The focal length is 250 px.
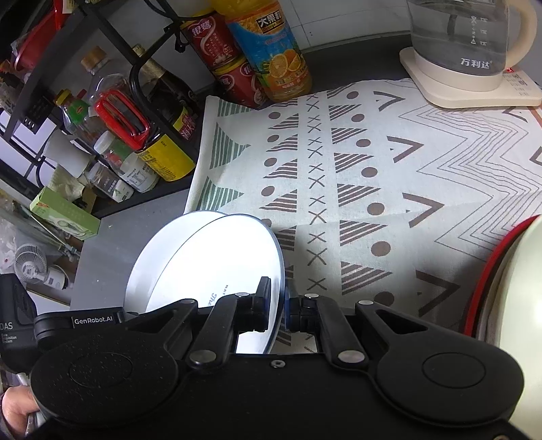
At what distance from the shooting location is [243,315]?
0.312 feet

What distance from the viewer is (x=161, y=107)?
271 mm

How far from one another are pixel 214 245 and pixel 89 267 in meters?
0.41

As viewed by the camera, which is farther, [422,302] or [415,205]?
[415,205]

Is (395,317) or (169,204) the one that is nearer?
(395,317)

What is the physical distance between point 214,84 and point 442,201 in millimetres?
378

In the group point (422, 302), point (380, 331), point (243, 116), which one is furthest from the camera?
point (243, 116)

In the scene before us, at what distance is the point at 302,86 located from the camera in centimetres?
33.9

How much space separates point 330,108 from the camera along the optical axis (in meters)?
0.32

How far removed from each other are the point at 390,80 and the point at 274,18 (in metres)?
0.18

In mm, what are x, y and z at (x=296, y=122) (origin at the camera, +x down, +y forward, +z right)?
(-142, 334, 25)

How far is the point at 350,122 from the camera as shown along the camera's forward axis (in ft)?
0.97

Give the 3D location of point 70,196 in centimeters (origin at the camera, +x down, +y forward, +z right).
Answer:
(-6.1, 41.6, -45.9)

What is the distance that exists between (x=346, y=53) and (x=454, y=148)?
9.39 inches

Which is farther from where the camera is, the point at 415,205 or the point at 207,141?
the point at 207,141

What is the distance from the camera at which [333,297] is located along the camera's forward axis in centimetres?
21.4

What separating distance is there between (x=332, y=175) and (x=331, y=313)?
8.20 inches

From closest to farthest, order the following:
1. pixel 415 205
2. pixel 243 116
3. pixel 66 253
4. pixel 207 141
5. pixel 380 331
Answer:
1. pixel 380 331
2. pixel 415 205
3. pixel 207 141
4. pixel 243 116
5. pixel 66 253

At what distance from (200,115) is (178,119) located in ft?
0.16

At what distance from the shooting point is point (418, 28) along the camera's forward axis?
8.02 inches

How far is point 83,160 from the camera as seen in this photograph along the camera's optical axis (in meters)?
0.35

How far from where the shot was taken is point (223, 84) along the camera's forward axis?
13.82 inches

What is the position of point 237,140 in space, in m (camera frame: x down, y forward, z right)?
(-0.123, 0.356, -0.059)
